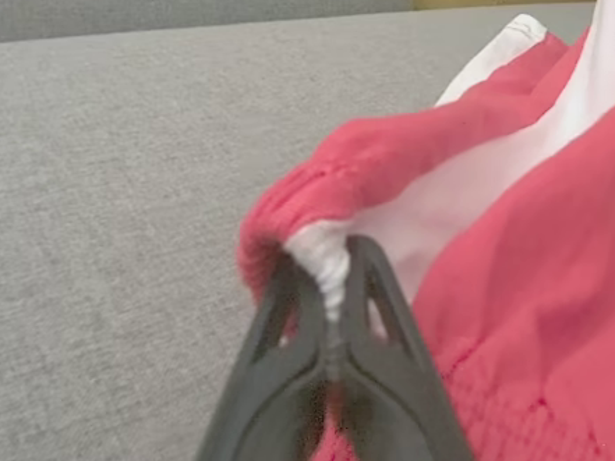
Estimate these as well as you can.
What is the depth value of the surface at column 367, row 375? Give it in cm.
About 7.7 cm from the camera.
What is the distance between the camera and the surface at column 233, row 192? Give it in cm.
21.0 cm or so.
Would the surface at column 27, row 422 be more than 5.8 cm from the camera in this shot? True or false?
true
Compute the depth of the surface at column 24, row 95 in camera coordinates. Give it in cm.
Maybe 24.6 cm.
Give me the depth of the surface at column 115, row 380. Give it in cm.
It's 15.3 cm away.
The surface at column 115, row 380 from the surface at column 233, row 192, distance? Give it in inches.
They're about 2.9 in apart.
